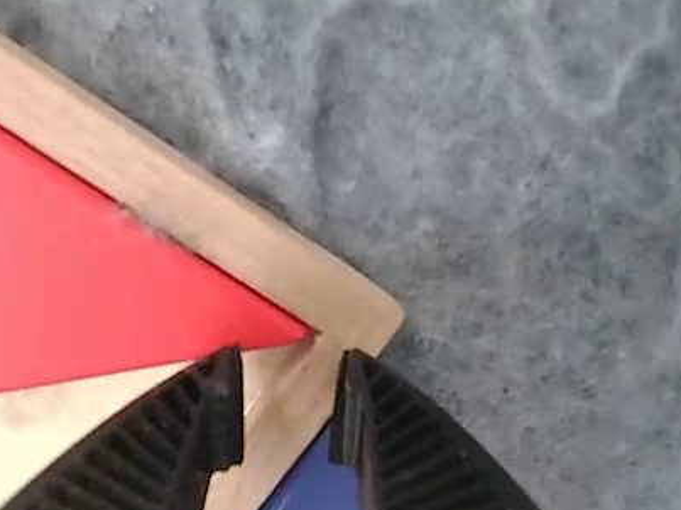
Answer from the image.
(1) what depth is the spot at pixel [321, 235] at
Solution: ~4.9 in
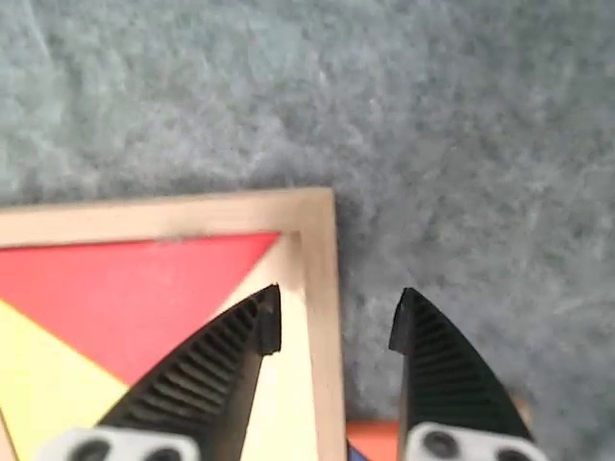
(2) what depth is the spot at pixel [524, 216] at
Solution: ~5.0 in
